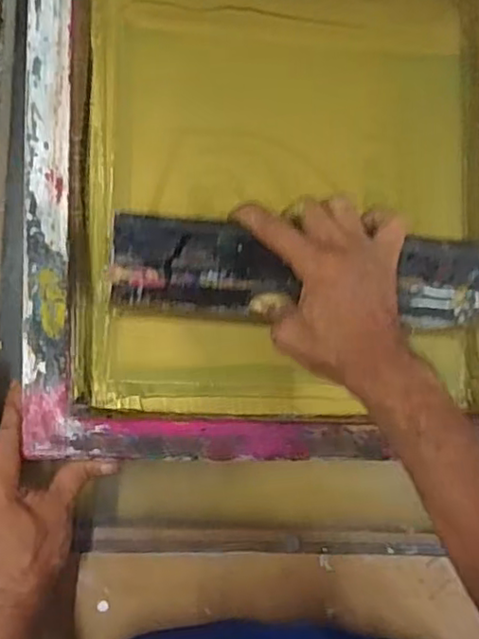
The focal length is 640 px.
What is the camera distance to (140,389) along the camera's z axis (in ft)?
1.596

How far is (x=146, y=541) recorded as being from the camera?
0.492 meters

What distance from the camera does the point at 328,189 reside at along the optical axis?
0.519 metres

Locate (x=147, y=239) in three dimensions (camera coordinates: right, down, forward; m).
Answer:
(-0.064, -0.055, 0.438)

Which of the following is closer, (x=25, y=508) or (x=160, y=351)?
(x=25, y=508)

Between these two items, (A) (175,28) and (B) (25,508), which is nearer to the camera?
(B) (25,508)

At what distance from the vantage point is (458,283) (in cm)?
49.1

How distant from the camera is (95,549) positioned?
48.1 cm

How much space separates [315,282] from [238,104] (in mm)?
182

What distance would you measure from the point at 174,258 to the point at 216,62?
0.173 meters

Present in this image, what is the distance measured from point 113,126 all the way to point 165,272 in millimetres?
130

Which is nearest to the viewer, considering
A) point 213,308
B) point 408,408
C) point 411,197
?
point 408,408

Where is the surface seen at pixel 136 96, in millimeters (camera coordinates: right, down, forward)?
(-82, -177, 498)

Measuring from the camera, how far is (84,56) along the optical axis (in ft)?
1.598

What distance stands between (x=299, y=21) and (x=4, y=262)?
1.002 ft

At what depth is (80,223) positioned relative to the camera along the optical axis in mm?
484

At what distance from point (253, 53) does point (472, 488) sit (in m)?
0.359

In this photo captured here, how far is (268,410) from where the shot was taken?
0.510 m

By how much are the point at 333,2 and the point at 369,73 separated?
0.065 meters

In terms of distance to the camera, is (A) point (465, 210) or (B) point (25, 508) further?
(A) point (465, 210)

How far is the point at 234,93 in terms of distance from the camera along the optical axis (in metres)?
0.511

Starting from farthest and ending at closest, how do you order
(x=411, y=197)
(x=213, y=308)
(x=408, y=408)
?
1. (x=411, y=197)
2. (x=213, y=308)
3. (x=408, y=408)

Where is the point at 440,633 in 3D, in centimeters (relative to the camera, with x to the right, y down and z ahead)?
(15.6, 24.4, 51.6)
